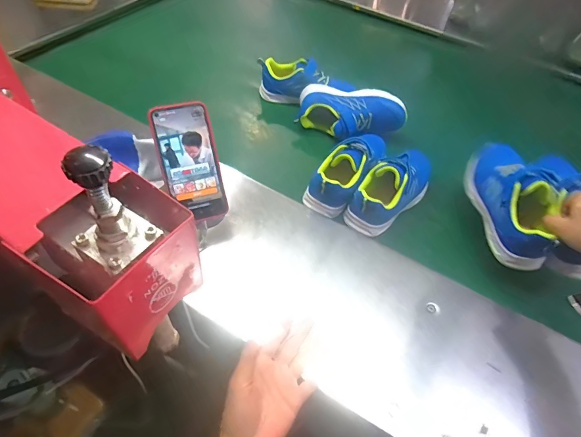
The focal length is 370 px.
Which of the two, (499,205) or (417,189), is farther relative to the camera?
(417,189)

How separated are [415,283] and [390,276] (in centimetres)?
3.7

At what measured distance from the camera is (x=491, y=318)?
0.505 metres

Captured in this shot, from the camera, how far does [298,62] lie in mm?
779

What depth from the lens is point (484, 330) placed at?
0.494 m

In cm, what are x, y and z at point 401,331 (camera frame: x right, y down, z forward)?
(15.2, 15.4, 50.1)

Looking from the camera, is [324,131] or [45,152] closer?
[45,152]

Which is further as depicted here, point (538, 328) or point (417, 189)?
point (417, 189)

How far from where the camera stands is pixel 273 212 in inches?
23.34

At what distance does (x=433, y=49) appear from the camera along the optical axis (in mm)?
1098

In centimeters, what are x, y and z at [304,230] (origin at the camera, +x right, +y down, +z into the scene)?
(2.2, 1.9, 57.8)

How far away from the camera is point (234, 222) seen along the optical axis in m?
0.577

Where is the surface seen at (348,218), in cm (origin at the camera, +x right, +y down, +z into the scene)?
(9.6, -0.1, 61.0)

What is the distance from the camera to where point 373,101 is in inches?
27.45

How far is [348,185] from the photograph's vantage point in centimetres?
59.1

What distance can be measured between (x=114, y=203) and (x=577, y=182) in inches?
24.32

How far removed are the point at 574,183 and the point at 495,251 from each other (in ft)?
0.496

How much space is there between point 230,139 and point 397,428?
585 mm

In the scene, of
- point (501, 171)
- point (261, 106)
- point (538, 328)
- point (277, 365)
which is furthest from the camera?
point (261, 106)

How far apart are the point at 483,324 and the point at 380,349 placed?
14.5 cm

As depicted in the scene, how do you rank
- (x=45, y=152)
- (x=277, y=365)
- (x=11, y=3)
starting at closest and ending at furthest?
(x=45, y=152), (x=277, y=365), (x=11, y=3)

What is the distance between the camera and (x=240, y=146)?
0.753 m

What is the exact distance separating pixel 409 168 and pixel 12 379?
764 millimetres
